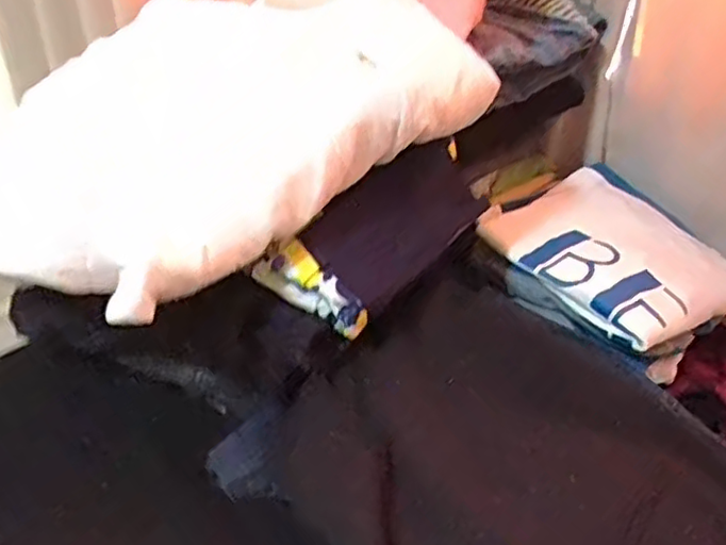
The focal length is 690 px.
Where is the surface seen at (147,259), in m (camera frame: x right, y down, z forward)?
(-0.150, -0.009, 0.497)

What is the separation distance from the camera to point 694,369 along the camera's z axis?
65.3 cm

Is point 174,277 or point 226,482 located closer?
point 174,277

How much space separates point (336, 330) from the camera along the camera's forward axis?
1.844 feet

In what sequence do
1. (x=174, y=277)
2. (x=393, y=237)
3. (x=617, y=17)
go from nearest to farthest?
(x=174, y=277), (x=393, y=237), (x=617, y=17)

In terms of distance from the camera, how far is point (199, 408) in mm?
615

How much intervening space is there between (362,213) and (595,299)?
22.6 centimetres

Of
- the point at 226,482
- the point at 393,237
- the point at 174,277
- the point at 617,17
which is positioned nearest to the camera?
the point at 174,277

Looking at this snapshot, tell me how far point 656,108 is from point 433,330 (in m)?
0.359

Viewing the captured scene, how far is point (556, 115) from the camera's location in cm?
80.8

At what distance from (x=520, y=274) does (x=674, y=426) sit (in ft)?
0.710

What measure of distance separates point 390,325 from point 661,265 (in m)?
0.277

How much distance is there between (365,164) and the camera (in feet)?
1.832

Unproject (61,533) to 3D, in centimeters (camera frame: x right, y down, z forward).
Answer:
(-29.1, 25.3, 68.7)

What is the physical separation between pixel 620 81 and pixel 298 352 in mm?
468

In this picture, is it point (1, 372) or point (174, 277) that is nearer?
point (174, 277)

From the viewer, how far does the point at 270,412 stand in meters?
0.552

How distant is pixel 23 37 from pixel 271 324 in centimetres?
104.5

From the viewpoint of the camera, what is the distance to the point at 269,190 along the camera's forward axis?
51.0 cm

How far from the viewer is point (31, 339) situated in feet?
2.221

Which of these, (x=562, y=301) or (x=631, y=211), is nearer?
(x=562, y=301)

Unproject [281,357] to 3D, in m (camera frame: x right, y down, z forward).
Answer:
(-0.065, 0.068, 0.562)

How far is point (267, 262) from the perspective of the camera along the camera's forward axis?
562mm
